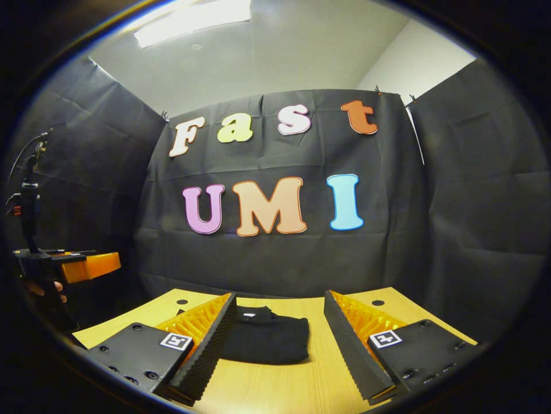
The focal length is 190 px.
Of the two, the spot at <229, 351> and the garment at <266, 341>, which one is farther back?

The garment at <266, 341>

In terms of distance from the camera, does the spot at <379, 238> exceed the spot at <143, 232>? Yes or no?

No

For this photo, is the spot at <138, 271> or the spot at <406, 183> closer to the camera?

The spot at <406, 183>

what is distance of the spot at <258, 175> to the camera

994 mm

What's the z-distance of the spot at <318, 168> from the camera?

939 mm

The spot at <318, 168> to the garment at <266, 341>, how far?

884 mm

